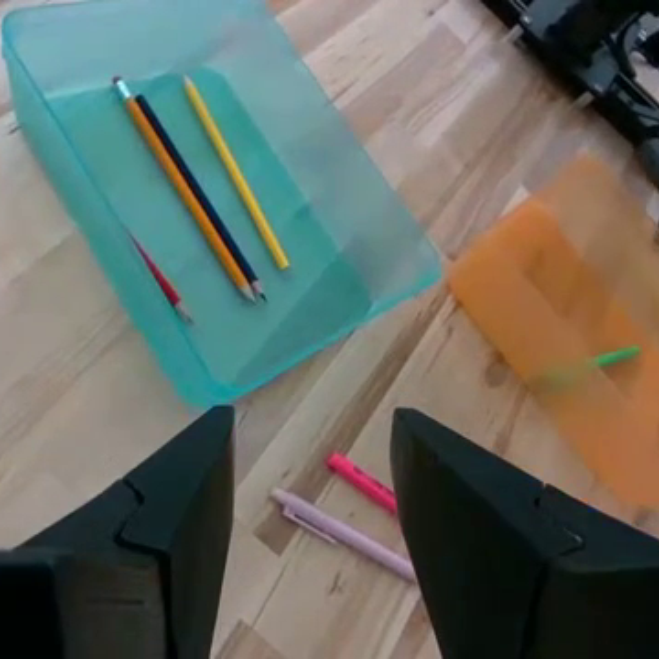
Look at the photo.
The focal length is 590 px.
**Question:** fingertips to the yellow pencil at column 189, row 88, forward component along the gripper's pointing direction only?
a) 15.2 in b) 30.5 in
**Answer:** a

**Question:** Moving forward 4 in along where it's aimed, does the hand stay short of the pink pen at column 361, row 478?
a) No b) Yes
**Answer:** b

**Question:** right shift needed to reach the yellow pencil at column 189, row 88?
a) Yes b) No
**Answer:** b

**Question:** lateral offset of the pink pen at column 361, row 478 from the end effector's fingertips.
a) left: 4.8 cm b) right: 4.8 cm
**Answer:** b

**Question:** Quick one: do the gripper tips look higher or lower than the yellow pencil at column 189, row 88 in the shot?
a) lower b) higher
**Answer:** a

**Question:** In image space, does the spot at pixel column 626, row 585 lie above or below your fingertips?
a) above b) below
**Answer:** b

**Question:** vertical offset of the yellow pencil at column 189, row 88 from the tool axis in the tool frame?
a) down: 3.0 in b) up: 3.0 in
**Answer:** b

